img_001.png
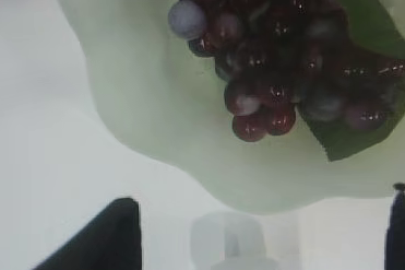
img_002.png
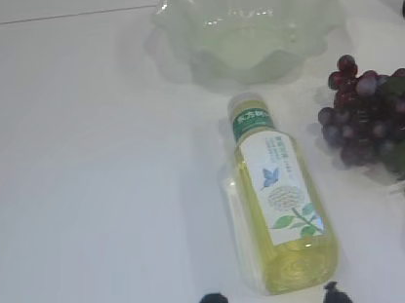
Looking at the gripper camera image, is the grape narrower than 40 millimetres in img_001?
yep
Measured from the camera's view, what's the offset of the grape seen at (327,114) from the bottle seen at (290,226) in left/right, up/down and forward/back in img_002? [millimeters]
43 millimetres to the right / 105 millimetres up / 119 millimetres forward
